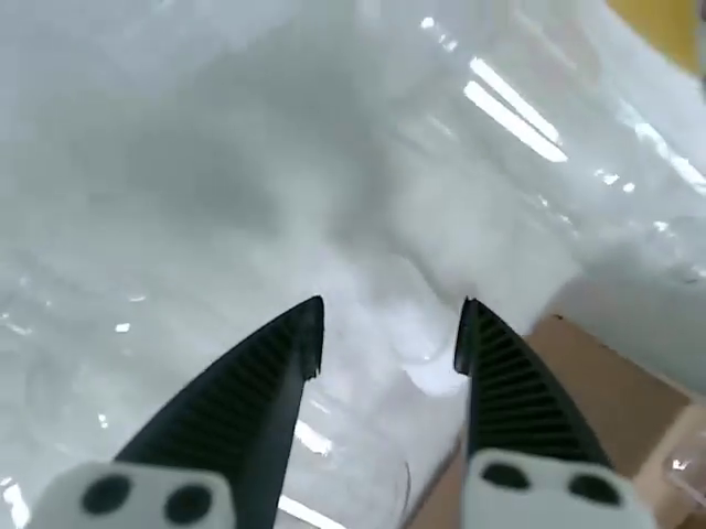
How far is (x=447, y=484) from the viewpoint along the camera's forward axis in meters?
0.178

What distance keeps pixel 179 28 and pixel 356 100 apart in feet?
0.155

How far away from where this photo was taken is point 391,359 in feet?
0.527

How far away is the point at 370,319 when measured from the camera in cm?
15.5

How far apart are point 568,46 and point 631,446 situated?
0.382 ft

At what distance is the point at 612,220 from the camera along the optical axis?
0.552 feet

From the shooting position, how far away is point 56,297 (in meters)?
0.131

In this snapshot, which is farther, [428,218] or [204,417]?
[428,218]

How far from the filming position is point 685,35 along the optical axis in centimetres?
15.4

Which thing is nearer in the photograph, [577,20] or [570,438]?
[570,438]

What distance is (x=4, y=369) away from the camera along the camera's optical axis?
133 mm

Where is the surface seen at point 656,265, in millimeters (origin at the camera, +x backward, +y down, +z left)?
(-178, 0, -104)

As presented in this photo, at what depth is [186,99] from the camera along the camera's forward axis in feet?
0.415

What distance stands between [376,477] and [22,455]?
0.356 ft

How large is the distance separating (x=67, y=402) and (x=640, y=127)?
19.1cm

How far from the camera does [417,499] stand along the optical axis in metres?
0.181

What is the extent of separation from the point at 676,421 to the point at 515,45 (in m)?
0.114

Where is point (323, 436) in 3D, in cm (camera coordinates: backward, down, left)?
(-16.4, 5.7, 1.3)

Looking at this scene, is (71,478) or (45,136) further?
(45,136)

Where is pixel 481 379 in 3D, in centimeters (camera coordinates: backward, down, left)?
(-10.2, 2.4, -2.4)

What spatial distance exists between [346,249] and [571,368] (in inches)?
3.39
